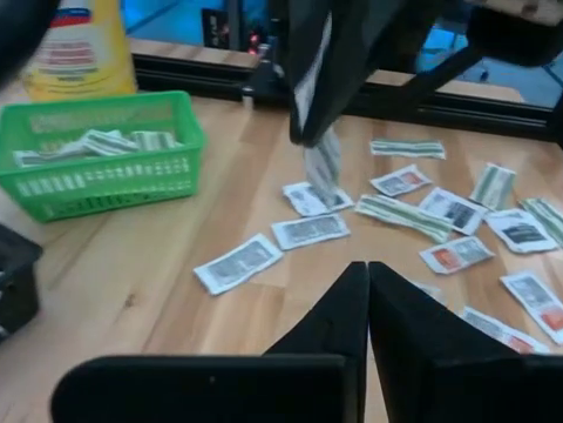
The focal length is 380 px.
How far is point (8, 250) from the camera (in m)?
0.23
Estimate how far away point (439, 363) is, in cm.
5.6
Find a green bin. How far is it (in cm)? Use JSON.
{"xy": [62, 189], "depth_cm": 28.8}
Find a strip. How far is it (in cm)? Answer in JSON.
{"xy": [382, 207], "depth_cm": 36.2}
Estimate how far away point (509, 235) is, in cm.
34.9
